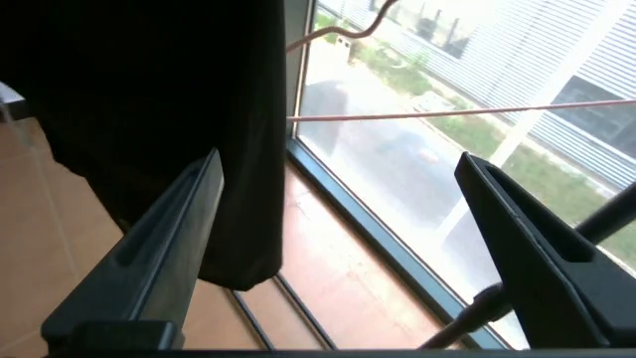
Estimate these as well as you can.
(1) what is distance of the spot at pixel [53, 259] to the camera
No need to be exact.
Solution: roughly 107 centimetres
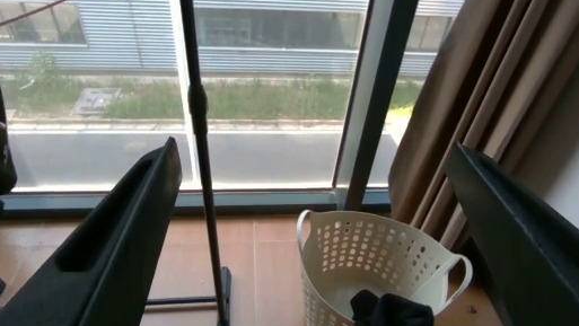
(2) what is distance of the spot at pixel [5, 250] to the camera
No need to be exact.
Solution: roughly 121 centimetres
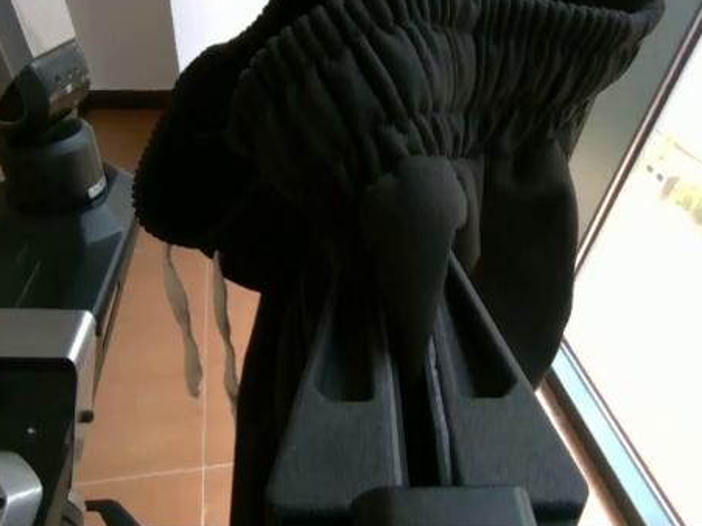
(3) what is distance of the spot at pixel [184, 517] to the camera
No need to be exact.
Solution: roughly 106 centimetres
